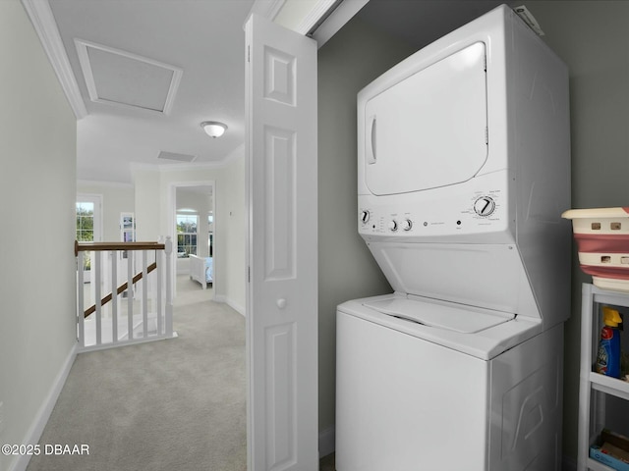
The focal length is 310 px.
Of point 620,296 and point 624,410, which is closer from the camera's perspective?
point 620,296

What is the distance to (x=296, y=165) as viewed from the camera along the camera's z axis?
142cm

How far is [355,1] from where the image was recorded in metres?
1.21

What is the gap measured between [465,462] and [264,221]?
1.09 metres

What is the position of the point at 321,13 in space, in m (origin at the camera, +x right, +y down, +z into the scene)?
(0.03, -0.92, 1.29)

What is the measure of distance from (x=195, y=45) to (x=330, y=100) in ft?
3.81

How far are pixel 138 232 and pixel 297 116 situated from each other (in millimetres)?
5597

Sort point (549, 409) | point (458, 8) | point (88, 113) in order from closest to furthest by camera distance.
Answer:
point (549, 409)
point (458, 8)
point (88, 113)

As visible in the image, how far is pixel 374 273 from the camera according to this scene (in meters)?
1.86

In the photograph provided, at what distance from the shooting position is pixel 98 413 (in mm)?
2068

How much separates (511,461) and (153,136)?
4619 millimetres

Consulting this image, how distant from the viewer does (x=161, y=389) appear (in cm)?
241

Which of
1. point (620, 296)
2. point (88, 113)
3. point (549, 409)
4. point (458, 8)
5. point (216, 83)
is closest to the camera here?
point (620, 296)

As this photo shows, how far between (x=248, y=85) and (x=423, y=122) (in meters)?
0.75

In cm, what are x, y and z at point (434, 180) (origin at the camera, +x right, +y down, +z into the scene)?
(47, -22, 122)

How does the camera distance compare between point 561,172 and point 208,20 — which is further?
point 208,20

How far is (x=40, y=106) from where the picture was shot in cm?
200

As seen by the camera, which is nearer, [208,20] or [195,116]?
[208,20]

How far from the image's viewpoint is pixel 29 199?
71.0 inches

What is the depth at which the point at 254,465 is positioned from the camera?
1.30 metres

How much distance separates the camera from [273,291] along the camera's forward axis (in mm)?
1362

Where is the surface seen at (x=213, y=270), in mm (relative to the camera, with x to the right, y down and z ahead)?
(-1807, 626, 5598)

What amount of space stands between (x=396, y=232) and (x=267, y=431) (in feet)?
3.38
